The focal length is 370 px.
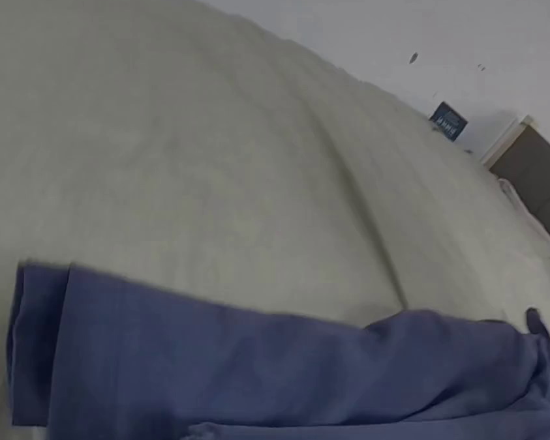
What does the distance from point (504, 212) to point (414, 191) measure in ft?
2.076

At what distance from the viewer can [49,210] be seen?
15.8 centimetres

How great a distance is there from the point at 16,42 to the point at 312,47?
104.1 cm

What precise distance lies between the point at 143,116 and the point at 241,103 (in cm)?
13.7

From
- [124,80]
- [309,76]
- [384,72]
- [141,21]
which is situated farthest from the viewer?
[384,72]

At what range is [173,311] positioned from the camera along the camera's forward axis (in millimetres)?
126

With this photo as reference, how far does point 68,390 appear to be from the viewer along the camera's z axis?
0.091 metres

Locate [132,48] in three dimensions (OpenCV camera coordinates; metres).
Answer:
(-0.140, -0.189, 0.353)

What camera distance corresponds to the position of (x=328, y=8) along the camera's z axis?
3.536 ft

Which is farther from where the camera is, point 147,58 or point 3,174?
point 147,58

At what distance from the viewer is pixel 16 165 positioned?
0.542 feet

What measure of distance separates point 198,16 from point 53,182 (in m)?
0.609

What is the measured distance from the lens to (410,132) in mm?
873

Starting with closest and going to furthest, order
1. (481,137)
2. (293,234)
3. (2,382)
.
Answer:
(2,382), (293,234), (481,137)

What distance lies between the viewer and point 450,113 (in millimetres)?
1402

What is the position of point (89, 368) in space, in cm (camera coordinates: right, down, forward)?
(-5.7, 4.6, 9.8)

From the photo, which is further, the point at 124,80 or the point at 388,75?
the point at 388,75

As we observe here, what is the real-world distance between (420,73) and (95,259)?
1.407 m

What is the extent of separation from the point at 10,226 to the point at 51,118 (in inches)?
3.98

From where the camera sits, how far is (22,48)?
0.829 ft

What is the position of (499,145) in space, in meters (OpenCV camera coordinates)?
(1.003, -0.361, 1.477)

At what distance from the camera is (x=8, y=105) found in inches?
7.65

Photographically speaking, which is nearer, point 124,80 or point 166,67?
point 124,80
